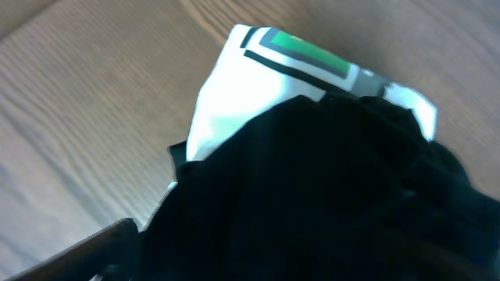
- Q: in the end effector's frame, how should the end effector translate to align with the dark cloth seen at column 329, row 175? A rough figure will do.
- Slide 34 mm to the right and 11 mm up.
- Along the approach vector, what's the offset from the TCP to the dark cloth seen at column 329, row 175? A rough figure will do.
- 20 mm.
